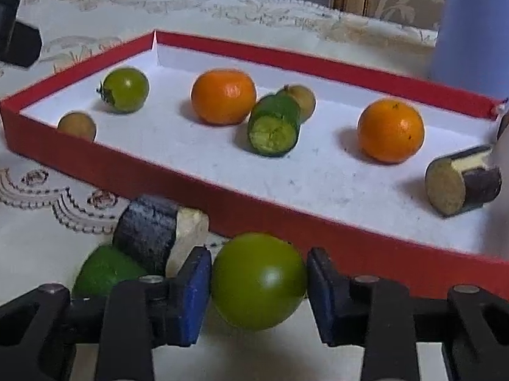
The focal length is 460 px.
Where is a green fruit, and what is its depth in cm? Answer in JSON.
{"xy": [258, 286], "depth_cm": 12.6}
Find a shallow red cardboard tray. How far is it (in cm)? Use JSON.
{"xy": [133, 159], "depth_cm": 22.4}
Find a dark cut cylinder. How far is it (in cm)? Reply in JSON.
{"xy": [461, 184], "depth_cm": 23.0}
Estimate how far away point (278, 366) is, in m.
0.163
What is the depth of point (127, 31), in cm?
51.8
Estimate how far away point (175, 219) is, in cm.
18.6
